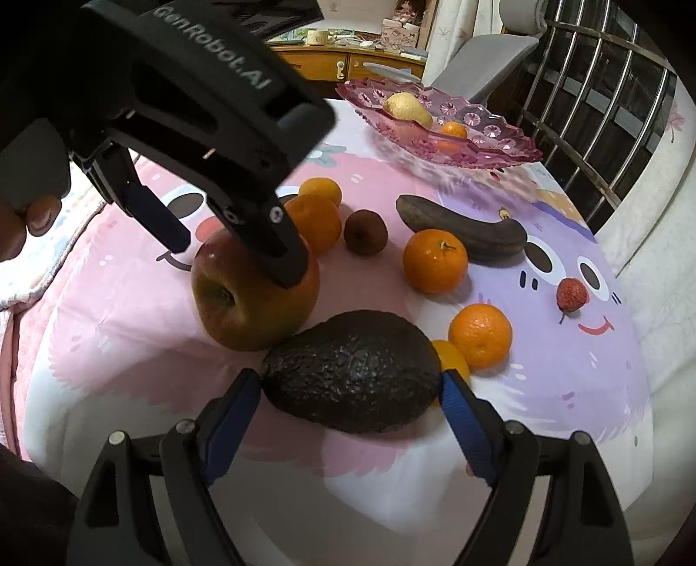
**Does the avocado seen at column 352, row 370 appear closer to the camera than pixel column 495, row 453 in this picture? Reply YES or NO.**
NO

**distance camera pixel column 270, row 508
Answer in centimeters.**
10.1 centimeters

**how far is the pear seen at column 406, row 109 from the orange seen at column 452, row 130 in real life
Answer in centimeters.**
8.0 centimeters

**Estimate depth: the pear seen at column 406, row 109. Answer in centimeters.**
25.9 centimeters

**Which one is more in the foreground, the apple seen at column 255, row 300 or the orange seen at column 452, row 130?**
The apple

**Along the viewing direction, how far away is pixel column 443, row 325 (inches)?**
6.6 inches

